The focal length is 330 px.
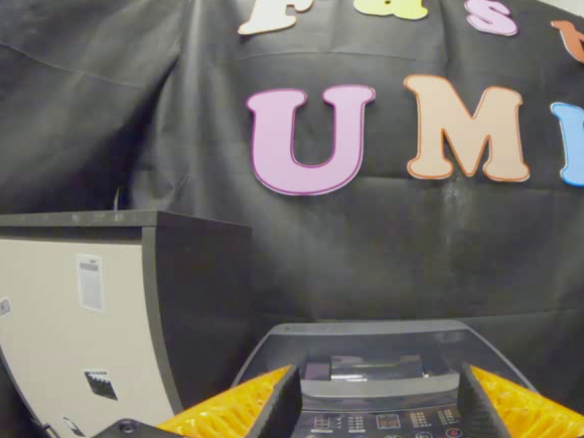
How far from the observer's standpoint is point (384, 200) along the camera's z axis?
28.03 inches

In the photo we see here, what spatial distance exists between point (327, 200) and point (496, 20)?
853mm

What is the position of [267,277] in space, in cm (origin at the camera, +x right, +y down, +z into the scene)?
(-6.2, 15.4, 76.8)

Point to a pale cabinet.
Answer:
[71,319]

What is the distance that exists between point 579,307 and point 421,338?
569mm

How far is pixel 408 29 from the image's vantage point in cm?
73.7

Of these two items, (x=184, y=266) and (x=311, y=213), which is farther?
(x=311, y=213)

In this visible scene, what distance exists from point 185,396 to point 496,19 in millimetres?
1253

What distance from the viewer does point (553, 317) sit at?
2.032 feet

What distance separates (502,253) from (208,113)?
2.774 feet

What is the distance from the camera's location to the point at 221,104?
0.811 m

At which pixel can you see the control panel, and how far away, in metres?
[384, 425], 0.276 metres

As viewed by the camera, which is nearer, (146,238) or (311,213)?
(146,238)

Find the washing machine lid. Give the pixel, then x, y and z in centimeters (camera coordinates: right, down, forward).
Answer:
(369, 347), at (11.2, 23.3, 47.2)

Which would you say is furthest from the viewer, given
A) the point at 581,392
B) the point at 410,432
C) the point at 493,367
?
the point at 581,392

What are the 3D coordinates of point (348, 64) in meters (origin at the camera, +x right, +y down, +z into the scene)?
(0.114, -0.449, 0.747)

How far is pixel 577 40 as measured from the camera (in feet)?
2.202

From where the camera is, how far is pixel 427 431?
0.822ft

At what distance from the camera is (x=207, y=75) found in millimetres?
825

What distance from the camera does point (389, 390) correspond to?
34.3cm
